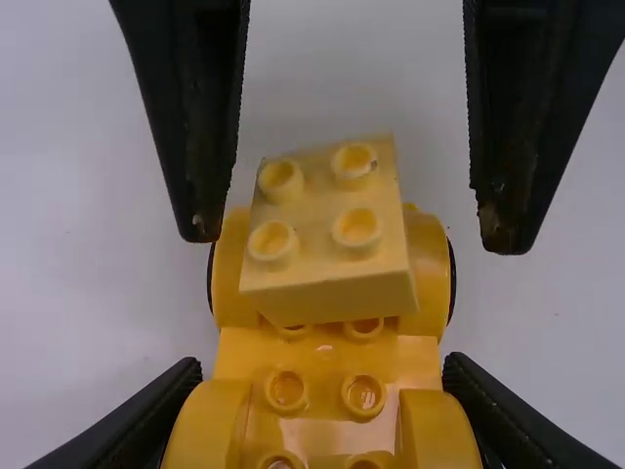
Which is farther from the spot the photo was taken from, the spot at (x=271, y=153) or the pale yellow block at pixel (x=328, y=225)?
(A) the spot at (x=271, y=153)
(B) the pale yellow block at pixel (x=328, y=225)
(A)
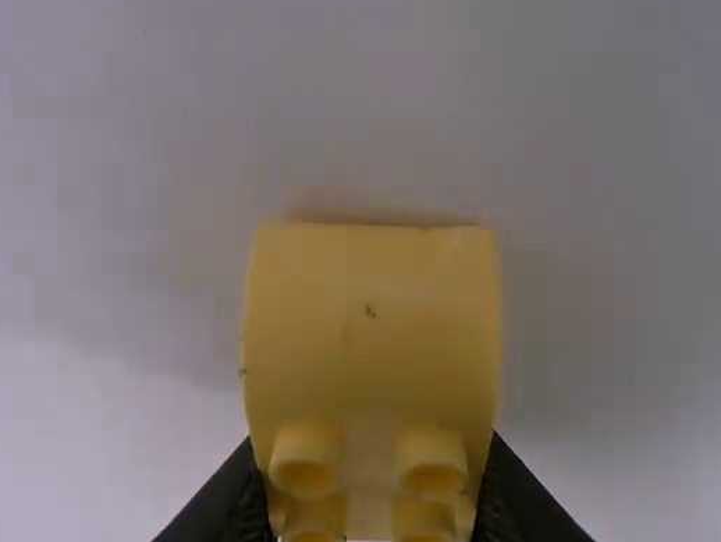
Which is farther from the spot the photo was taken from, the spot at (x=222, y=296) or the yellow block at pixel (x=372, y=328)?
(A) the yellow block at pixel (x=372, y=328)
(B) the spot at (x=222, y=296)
(B)
